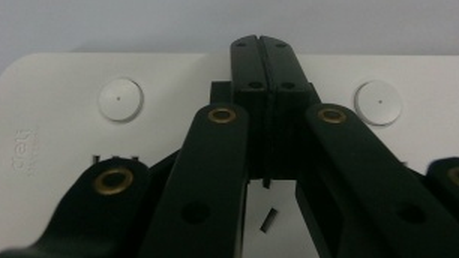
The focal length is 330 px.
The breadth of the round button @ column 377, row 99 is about 0.6in.
